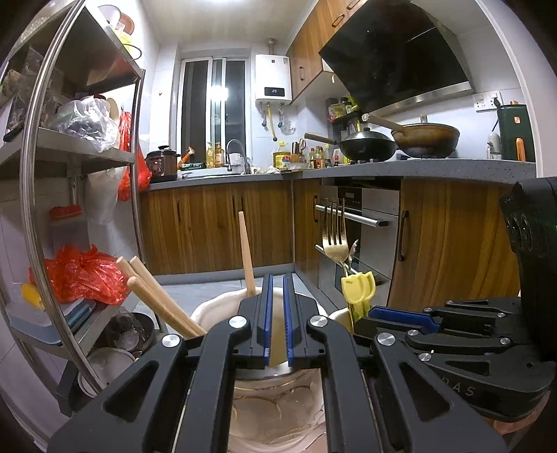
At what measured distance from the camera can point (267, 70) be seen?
168.2 centimetres

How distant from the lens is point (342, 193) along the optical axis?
0.879m

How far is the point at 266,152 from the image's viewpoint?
200.0 centimetres

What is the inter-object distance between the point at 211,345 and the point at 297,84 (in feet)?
6.855

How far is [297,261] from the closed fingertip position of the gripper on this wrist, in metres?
1.521

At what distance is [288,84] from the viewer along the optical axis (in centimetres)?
175.3

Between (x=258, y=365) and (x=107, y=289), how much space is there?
0.579 m

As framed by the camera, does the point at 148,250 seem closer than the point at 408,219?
No

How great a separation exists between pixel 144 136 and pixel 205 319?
2.011 meters

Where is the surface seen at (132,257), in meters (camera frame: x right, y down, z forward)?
(-1.012, 0.202, 1.254)

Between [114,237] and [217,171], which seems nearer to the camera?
[114,237]

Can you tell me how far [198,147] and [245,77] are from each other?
0.963 meters

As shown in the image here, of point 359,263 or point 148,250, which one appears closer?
point 359,263

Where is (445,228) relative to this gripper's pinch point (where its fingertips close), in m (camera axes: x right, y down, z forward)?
(0.405, -0.035, 0.266)

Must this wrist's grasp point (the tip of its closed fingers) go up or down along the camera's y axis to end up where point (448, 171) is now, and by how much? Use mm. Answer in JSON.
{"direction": "up", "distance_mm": 158}

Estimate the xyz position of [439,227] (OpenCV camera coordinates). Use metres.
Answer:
(0.401, -0.003, 0.414)

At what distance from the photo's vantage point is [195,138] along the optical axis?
1958 mm

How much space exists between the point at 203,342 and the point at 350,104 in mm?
1746

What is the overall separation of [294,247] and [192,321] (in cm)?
157.5

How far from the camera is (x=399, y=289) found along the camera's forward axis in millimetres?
571

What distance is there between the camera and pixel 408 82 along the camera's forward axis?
78.6cm

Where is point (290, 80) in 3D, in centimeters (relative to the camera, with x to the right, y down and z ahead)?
(14.7, -145.7, 175.0)

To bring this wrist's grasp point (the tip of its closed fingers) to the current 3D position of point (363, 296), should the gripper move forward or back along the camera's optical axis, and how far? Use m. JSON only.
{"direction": "forward", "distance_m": 0.036}

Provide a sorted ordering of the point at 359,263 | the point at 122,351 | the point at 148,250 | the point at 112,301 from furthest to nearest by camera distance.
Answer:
the point at 148,250, the point at 359,263, the point at 122,351, the point at 112,301

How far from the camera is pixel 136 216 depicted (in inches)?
27.79

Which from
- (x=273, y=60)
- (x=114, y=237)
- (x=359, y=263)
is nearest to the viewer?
(x=359, y=263)

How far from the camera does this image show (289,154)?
6.293ft
